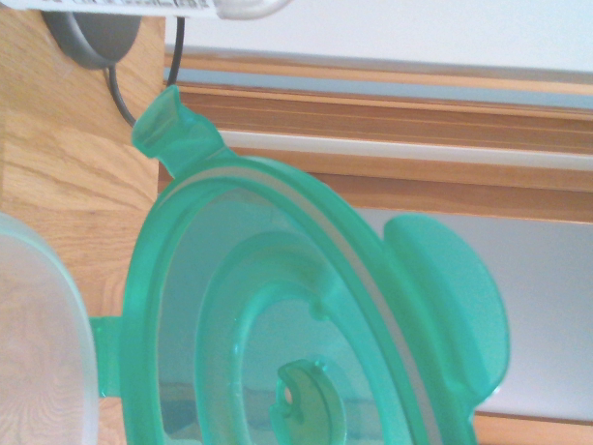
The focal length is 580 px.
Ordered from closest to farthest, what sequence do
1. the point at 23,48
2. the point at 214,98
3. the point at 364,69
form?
1. the point at 23,48
2. the point at 364,69
3. the point at 214,98

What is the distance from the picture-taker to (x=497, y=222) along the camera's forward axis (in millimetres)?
1687

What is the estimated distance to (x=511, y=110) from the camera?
146.2 centimetres

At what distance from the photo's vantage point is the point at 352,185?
166.1 centimetres

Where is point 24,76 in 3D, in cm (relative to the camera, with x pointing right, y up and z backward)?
(-14.8, 7.9, -32.1)

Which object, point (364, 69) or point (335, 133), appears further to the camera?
point (335, 133)

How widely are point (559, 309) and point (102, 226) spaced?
5.251ft

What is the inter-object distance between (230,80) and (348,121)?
11.62 inches

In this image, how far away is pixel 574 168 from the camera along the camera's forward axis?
5.381ft

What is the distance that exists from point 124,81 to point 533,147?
4.151 ft

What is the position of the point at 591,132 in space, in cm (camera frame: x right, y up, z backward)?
(75.0, 23.0, -150.2)

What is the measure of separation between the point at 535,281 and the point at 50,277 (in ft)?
5.40

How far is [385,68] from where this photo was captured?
2.762ft

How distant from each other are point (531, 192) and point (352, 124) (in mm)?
616

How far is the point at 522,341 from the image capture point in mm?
1746

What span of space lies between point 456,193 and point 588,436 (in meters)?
0.85

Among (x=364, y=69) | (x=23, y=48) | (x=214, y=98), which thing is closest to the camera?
(x=23, y=48)

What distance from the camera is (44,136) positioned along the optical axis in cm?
34.6

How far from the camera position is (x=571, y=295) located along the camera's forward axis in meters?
1.72

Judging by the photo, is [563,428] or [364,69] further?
[563,428]

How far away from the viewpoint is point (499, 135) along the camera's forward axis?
1.48m

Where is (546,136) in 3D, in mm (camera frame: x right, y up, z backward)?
(633, 218, -1497)
